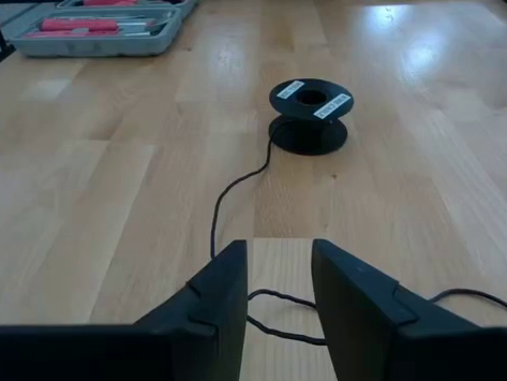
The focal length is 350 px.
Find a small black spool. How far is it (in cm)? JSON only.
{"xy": [311, 134], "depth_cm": 29.5}
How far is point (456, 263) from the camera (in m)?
0.21
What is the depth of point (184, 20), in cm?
54.8
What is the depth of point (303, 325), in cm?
18.2
